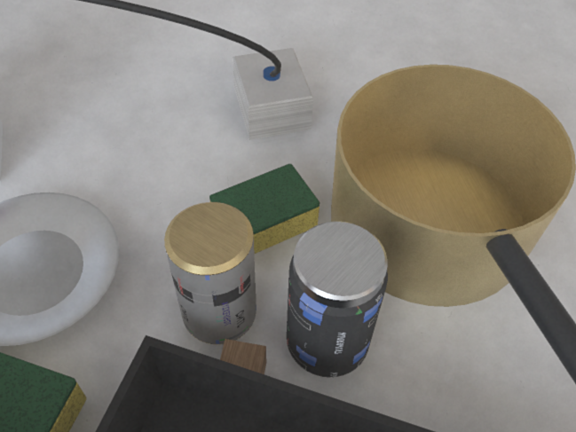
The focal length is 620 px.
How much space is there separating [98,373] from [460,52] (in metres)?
0.57

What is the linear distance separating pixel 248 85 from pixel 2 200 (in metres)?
0.28

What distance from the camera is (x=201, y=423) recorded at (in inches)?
19.43

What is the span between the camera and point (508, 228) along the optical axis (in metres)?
0.61

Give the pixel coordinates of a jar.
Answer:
(335, 297)

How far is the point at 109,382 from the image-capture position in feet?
1.69

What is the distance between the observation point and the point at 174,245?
452 mm

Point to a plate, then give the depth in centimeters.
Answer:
[25, 269], 57.4 centimeters

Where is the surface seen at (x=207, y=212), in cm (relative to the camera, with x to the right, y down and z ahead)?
(-6.1, -0.3, 47.0)

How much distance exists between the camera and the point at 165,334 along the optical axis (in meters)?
0.54

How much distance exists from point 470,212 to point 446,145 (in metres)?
0.08

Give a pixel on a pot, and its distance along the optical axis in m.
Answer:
[471, 183], 0.648 m

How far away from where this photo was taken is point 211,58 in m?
0.77

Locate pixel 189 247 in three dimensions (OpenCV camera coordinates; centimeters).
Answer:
(-7.2, 2.3, 45.1)

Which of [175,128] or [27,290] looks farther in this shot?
[175,128]

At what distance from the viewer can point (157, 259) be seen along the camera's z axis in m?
0.59

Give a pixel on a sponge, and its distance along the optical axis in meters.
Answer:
(12, 400), 0.464 meters

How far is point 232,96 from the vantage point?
727 mm

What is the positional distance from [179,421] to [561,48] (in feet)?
2.12
